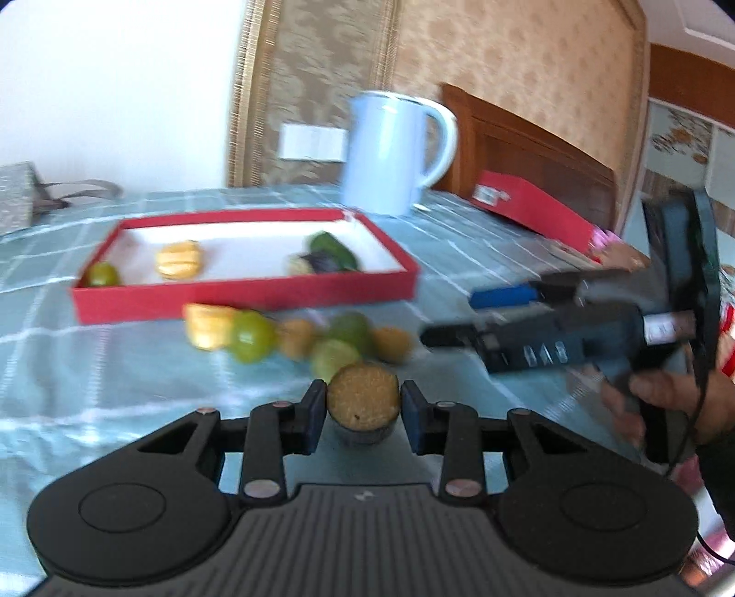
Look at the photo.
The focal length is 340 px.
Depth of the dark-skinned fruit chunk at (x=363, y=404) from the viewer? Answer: 0.130 meters
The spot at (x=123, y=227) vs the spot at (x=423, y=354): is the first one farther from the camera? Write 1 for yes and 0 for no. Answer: 1
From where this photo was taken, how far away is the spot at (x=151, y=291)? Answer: 0.225 meters
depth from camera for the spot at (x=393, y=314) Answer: 0.306 meters
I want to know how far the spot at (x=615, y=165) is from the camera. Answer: 1.847 meters
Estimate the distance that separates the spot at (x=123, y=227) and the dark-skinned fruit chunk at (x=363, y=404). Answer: 0.387 meters
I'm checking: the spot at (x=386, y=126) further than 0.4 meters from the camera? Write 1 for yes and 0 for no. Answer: 1
